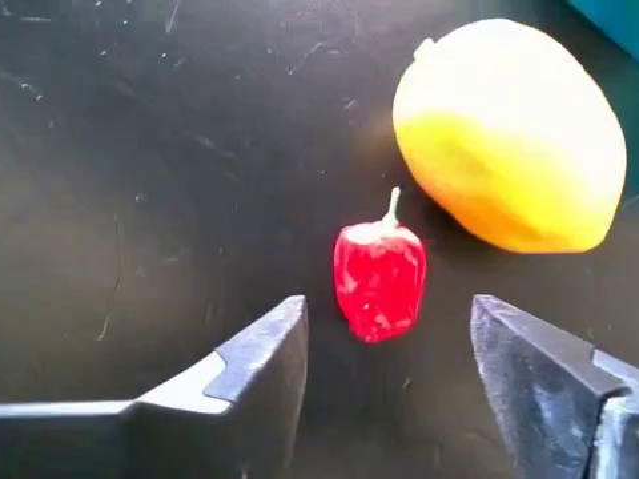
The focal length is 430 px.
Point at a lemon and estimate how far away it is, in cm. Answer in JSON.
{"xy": [513, 137], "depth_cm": 11.2}
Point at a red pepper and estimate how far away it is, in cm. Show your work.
Location: (380, 277)
Edges: (359, 223), (406, 332)
Size in pixels = sqrt((406 - 359)^2 + (332 - 223)^2) = 119 px
Actual size ≈ 3.6 cm
Distance = focal length * actual size / size in pixels = 430 * 3.6 / 119 = 13.0 cm
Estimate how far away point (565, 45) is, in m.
0.182
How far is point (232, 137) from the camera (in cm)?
14.5
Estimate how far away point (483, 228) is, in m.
0.134
